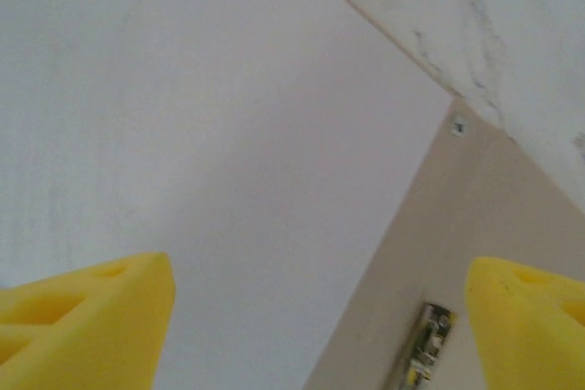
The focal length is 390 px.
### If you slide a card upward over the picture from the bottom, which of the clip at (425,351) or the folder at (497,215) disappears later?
the folder

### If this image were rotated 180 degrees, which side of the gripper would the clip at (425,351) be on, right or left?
left

